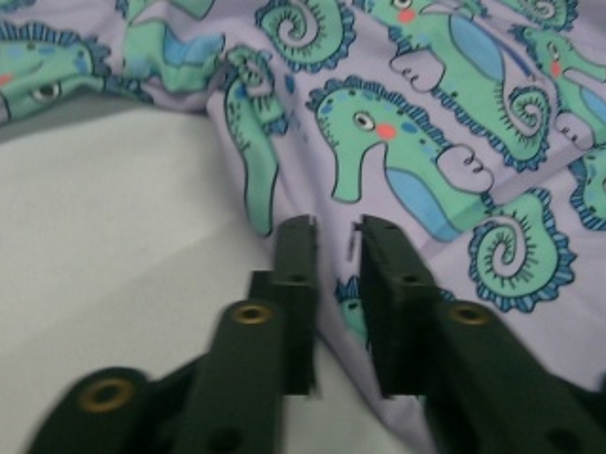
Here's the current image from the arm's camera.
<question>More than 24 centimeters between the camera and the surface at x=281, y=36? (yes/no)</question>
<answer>No.</answer>
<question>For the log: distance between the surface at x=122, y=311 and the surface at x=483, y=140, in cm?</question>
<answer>14.3 centimeters.</answer>
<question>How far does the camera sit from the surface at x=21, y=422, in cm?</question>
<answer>8.8 centimeters.</answer>
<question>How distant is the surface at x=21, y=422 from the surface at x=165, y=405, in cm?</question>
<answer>5.2 centimeters.</answer>
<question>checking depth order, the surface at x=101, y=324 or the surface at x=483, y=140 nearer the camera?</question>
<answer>The surface at x=101, y=324.</answer>
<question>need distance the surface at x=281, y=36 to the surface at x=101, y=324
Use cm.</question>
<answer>12.5 centimeters.</answer>
